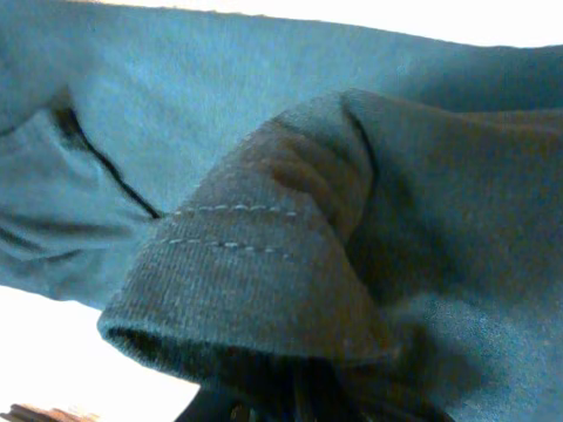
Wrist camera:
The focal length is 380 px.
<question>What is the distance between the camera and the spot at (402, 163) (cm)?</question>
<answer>It's roughly 13.6 centimeters from the lens.</answer>
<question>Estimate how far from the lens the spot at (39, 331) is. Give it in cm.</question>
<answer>Maybe 35.9 centimeters.</answer>
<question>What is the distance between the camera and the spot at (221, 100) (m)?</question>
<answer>The depth is 0.198 meters.</answer>
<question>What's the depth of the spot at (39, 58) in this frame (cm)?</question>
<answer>The depth is 23.5 centimeters.</answer>
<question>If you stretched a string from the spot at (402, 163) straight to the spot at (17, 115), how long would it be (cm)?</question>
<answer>Around 25.9 centimeters.</answer>
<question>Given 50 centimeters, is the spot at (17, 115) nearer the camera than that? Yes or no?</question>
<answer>Yes.</answer>
